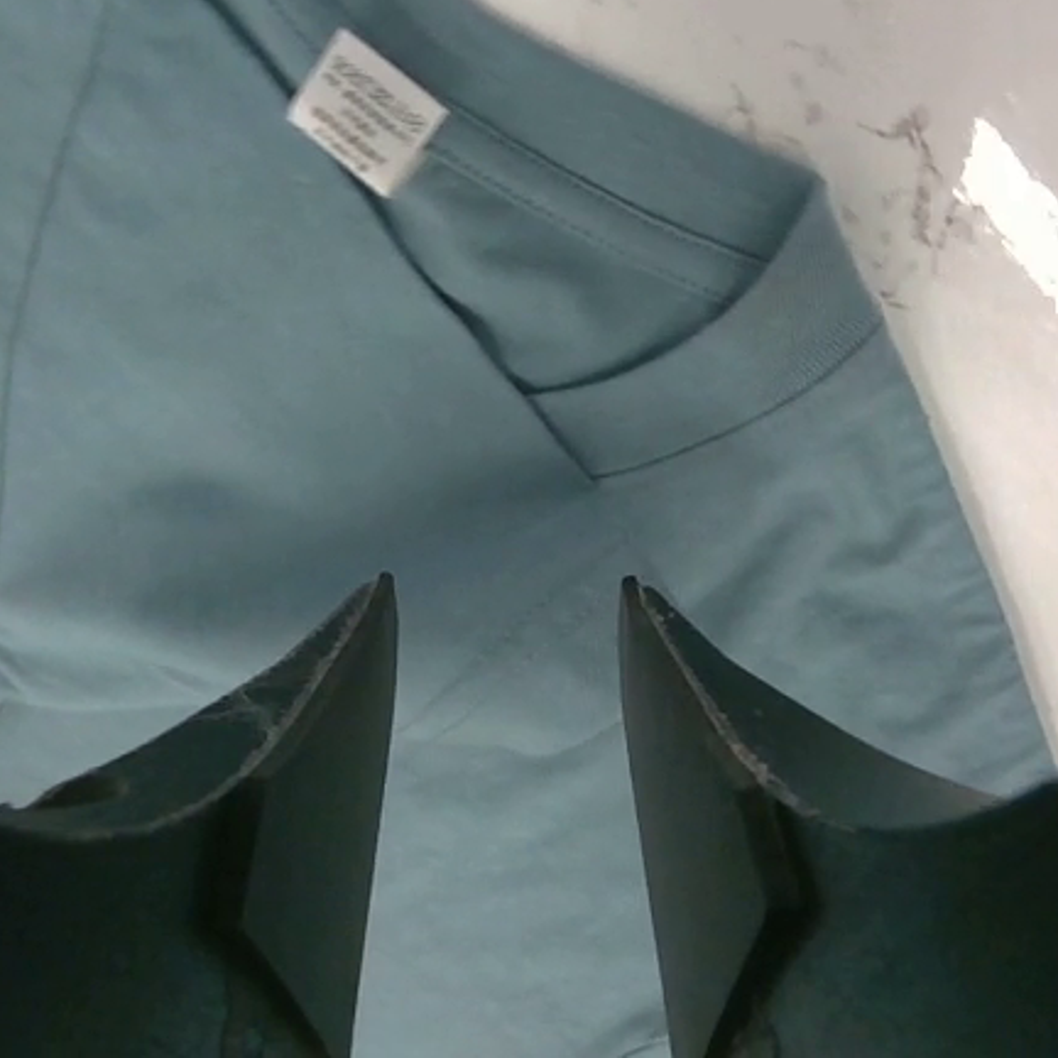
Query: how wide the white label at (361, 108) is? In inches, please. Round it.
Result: 1 inch
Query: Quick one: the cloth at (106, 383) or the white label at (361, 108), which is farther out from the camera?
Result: The cloth
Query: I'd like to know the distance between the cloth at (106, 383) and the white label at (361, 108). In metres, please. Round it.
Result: 0.11 metres
